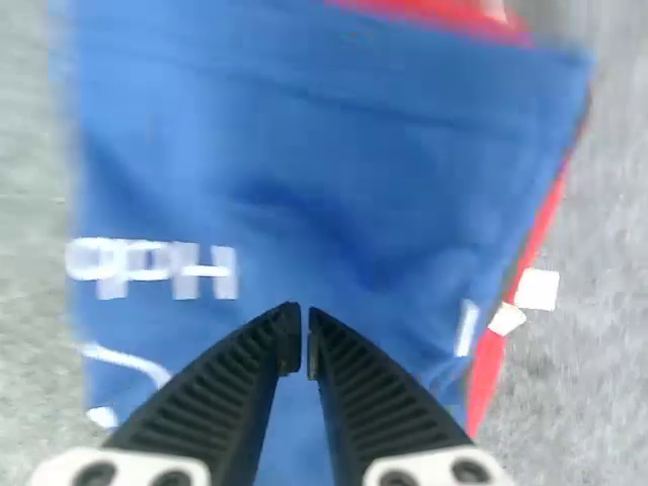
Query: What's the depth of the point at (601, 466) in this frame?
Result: Around 25 cm
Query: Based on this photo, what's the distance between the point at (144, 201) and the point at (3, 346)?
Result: Around 14 cm
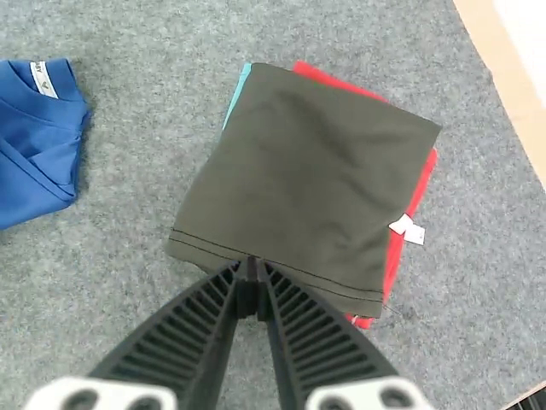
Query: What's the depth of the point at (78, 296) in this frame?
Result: Around 29 cm
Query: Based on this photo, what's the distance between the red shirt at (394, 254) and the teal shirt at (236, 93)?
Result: Around 18 cm
